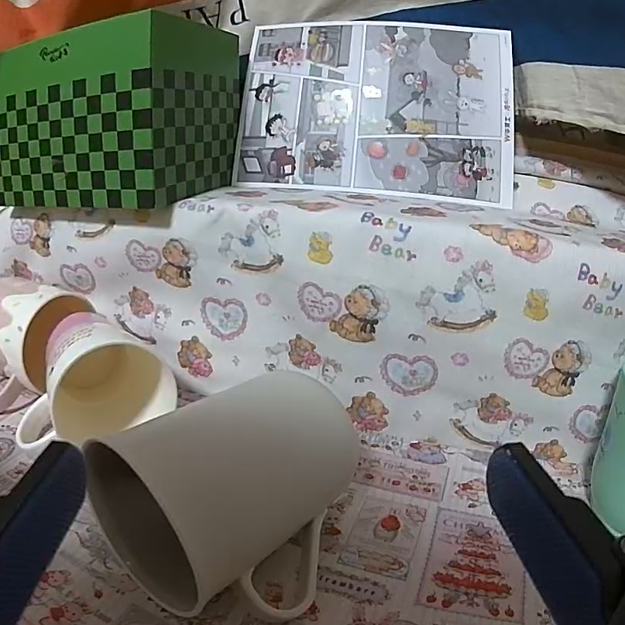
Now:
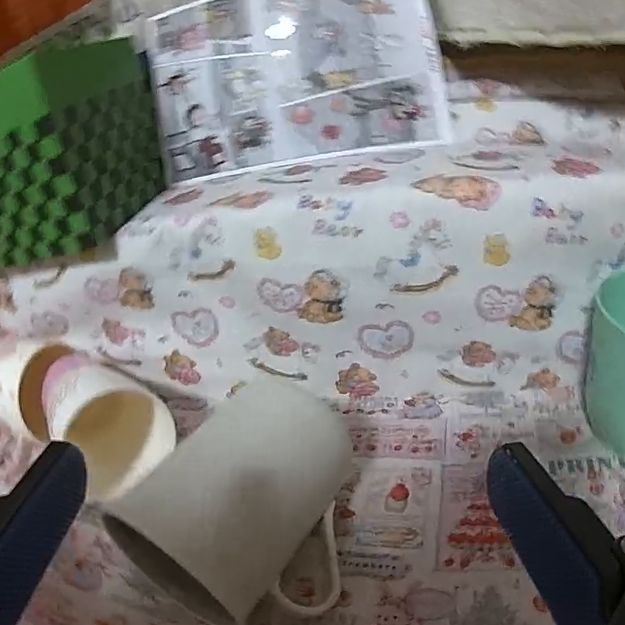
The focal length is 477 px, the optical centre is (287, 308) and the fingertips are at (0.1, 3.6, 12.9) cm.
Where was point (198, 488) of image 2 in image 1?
[206, 441]
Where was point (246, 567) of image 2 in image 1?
[229, 541]
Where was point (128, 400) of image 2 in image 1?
[137, 363]
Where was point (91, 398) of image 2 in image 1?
[104, 345]
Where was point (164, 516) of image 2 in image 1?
[161, 461]
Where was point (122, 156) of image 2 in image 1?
[201, 137]
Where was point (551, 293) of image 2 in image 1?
[577, 361]
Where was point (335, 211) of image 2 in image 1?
[395, 231]
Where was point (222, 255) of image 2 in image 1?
[273, 250]
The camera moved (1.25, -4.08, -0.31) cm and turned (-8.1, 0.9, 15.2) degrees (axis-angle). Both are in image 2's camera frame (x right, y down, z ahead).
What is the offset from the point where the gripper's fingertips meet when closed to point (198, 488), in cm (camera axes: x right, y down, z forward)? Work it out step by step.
Match in image 1: (206, 441)
Lens distortion: noticeable, but triangulation still works here
Without the rotation = (206, 441) rotated by (8.1, -0.9, -15.2) degrees = (229, 388)
Parallax in y = 388 − 488 = -100 px
Pixels from centre = 388 − 308 = 80 px
Depth = (focal length × move down − pixels from centre × move ahead) / parallax = (477 × (-4.08) − 80 × (-0.31)) / (-100) = (-1946.16 − (-24.8)) / (-100) = -1921.36 / (-100) = 19.2 cm
Right of the camera ≈ -3.8 cm
Down from the camera ≈ 7.8 cm
From the fingertips = (right, down, depth) − fingertips = (-3.8, 7.8, 19.2) − (0.1, 3.6, 12.9) = (-3.9, 4.2, 6.3) cm
Would the fingertips close on that exact spot? no
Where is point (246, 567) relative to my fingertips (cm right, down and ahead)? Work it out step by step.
Match in image 1: (229, 541)
Lens distortion: too large to triangulate
Depth ≈ 17.2 cm
Right of the camera ≈ -1.7 cm
Down from the camera ≈ 10.5 cm
From the fingertips = (right, down, depth) − fingertips = (-1.7, 10.5, 17.2) − (0.1, 3.6, 12.9) = (-1.8, 6.9, 4.3) cm
Would the fingertips close on that exact spot? no
